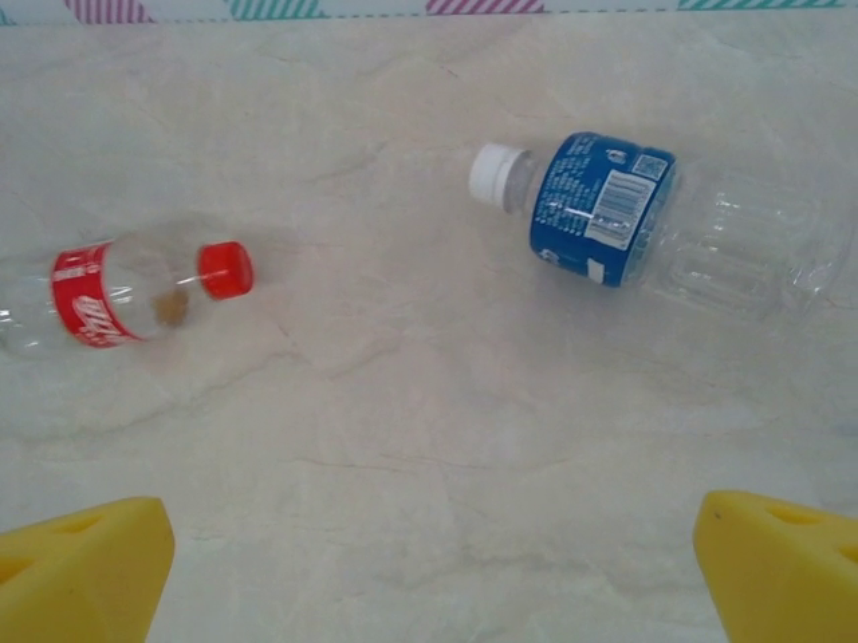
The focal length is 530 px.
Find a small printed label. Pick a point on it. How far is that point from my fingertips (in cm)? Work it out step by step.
Where the fingertips would meet: at (431, 521), depth ~ 9.3 cm
Small printed label: at (82, 302), depth ~ 26.9 cm
Ahead = object depth - fingertip depth = 26.9 - 9.3 = 17.6 cm
Right of the fingertips ~ -17.7 cm
Down from the fingertips ~ -4.6 cm
Distance = sqrt(ahead**2 + right**2 + down**2) = sqrt(17.6**2 + (-17.7)**2 + (-4.6)**2) = 25.4 cm
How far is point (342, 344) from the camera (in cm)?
29.0
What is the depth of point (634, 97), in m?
0.311
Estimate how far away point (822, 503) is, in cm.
21.3
